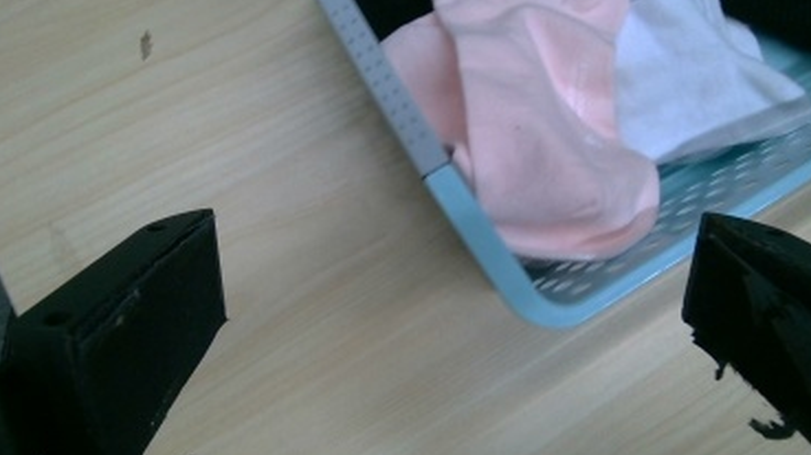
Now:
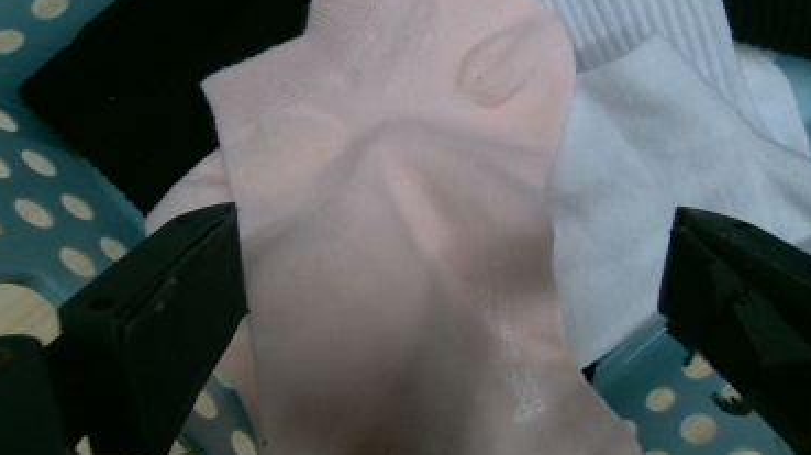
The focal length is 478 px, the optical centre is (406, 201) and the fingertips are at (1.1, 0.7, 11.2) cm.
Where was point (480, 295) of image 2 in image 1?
[568, 94]
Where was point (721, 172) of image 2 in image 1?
[710, 65]
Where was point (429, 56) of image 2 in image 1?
out of view
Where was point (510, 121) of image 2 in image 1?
[592, 20]
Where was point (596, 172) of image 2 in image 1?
[637, 58]
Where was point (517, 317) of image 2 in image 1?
[588, 110]
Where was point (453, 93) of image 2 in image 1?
[560, 3]
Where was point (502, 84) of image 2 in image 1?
[589, 0]
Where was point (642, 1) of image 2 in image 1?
out of view
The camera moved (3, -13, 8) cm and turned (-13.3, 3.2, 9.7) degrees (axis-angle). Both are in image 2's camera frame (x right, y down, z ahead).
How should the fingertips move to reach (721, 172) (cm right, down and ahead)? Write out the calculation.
In image 1: (710, 65)
Lens distortion: small
With the camera's turn undone = (710, 65) rotated by (13.3, -3.2, -9.7) degrees = (667, -112)
Disparity in y = -112 - 172 = -284 px
Pixels from centre = -112 - 201 = -313 px
Depth = (focal length × move down - pixels from centre × move ahead) / disparity = (478 × (-13) - (-313) × 8) / (-284) = (-6214 - (-2504)) / (-284) = -3710 / (-284) = 13.1 cm
Right of the camera ≈ 8.8 cm
Down from the camera ≈ -0.8 cm
From the fingertips = (right, down, depth) - fingertips = (8.8, -0.8, 13.1) - (1.1, 0.7, 11.2) = (7.7, -1.5, 1.9) cm
Between the fingers? no
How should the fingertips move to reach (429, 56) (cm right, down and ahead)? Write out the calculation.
In image 1: out of view, so can't triangulate
Depth by eye ≈ 12.9 cm
Right of the camera = (x - centre x) × depth / focal length = (429 - 406) × 12.9 / 478 = 0.6 cm
Down from the camera = (y - centre y) × depth / focal length = (56 - 201) × 12.9 / 478 = -3.9 cm
From the fingertips = (right, down, depth) - fingertips = (0.6, -3.9, 12.9) - (1.1, 0.7, 11.2) = (-0.5, -4.6, 1.7) cm
Between the fingers? no
